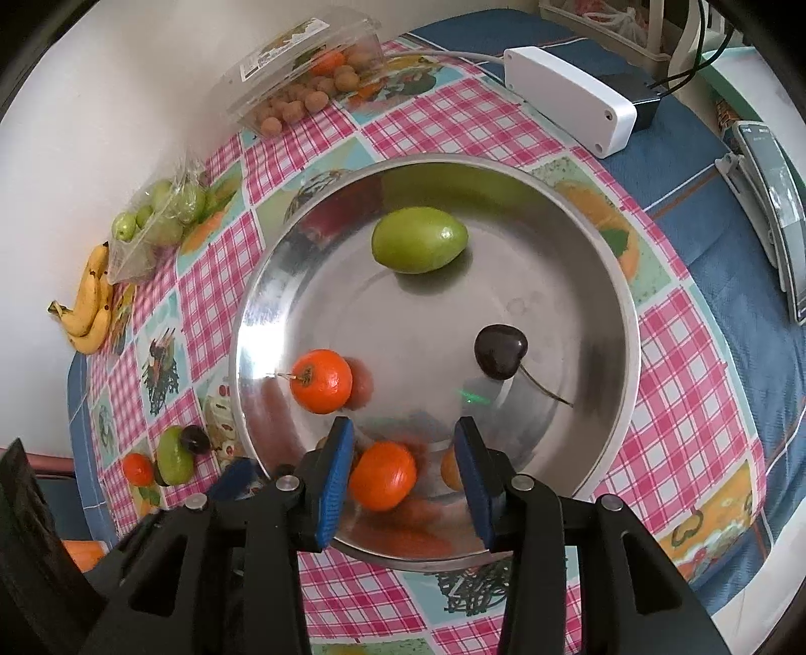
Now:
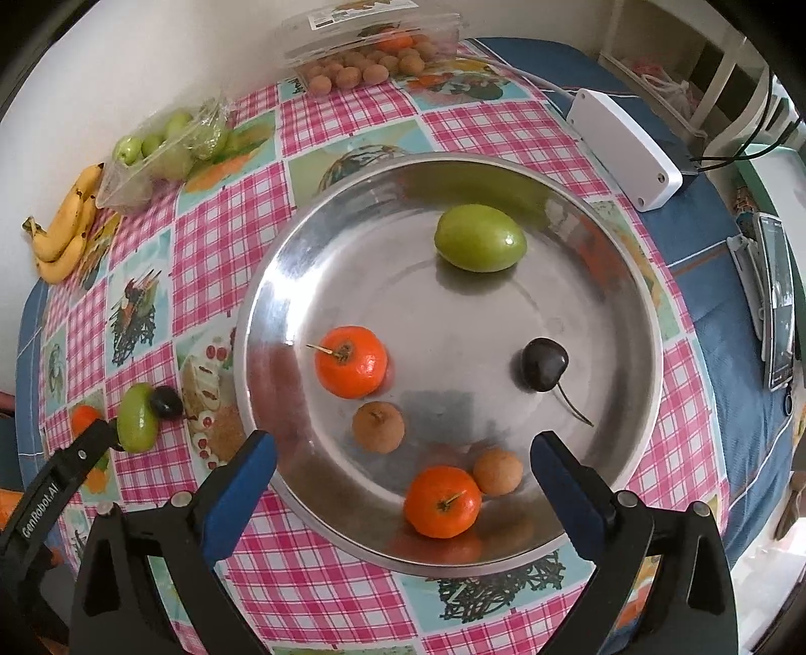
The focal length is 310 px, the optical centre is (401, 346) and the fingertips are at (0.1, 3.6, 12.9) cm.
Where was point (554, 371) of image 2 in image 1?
[510, 356]
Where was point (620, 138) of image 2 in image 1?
[558, 88]
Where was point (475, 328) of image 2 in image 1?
[434, 327]
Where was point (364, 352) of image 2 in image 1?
[325, 371]
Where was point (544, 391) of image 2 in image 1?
[509, 378]
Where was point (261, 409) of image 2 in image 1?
[258, 434]
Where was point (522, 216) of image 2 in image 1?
[465, 202]
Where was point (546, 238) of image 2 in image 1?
[497, 217]
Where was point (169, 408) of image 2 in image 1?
[197, 443]
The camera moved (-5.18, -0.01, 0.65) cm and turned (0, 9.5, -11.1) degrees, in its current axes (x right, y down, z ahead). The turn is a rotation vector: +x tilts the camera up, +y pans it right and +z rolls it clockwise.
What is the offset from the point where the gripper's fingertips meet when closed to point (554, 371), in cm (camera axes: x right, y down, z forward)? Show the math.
In image 1: (510, 356)
Lens distortion: too large to triangulate
Depth by eye ≈ 14.5 cm
Right of the camera ≈ 7.8 cm
Down from the camera ≈ 1.2 cm
Offset = (right, down, depth) − fingertips = (7.8, 1.2, 14.5) − (0.1, 3.6, 12.9) = (7.7, -2.4, 1.6) cm
Is that point where the fingertips would close? no
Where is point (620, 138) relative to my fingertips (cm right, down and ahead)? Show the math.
In image 1: (558, 88)
Lens distortion: too large to triangulate
Depth by eye ≈ 15.8 cm
Right of the camera ≈ 17.6 cm
Down from the camera ≈ -16.7 cm
Offset = (right, down, depth) − fingertips = (17.6, -16.7, 15.8) − (0.1, 3.6, 12.9) = (17.5, -20.3, 2.9) cm
Is that point where the fingertips would close? no
